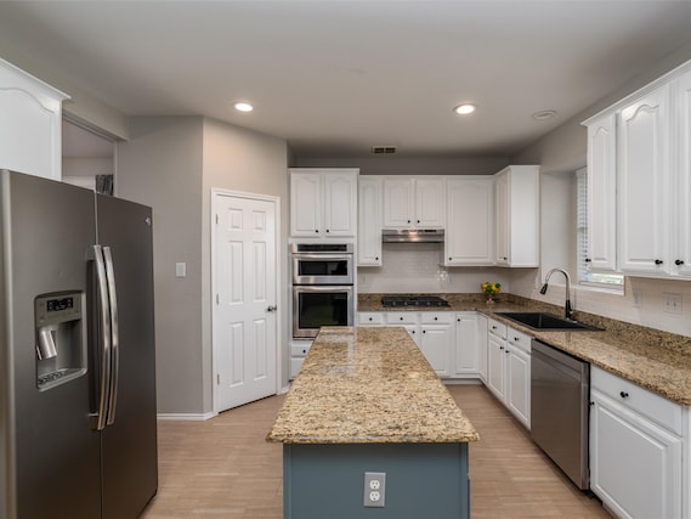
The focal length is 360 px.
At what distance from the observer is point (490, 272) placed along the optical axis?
14.5ft

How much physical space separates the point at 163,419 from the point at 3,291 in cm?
238

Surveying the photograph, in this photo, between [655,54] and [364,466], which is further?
[655,54]

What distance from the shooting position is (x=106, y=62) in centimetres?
229

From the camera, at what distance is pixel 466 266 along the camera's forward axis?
438 centimetres

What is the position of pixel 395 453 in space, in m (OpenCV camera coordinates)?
(0.17, 0.64, 1.17)

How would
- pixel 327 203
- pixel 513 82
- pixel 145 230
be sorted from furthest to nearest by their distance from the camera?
pixel 327 203 → pixel 513 82 → pixel 145 230

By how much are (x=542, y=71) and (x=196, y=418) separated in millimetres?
3801

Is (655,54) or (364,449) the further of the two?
(655,54)

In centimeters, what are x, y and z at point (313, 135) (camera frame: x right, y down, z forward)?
(-31, -124, 361)

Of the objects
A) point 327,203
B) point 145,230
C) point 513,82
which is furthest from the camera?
point 327,203

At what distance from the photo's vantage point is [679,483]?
4.62 ft

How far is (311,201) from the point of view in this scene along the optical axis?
3.89m

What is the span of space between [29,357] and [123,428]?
0.70 meters

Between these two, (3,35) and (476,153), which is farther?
(476,153)

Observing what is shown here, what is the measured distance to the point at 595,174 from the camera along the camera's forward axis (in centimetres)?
228

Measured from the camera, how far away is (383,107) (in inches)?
113

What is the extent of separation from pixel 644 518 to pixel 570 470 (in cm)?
54

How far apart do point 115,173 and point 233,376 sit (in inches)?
82.5

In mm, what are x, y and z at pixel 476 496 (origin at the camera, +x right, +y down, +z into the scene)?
(793, 1427, 2124)

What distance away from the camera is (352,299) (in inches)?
151

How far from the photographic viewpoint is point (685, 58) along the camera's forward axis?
6.42 feet

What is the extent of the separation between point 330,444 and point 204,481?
1680 mm
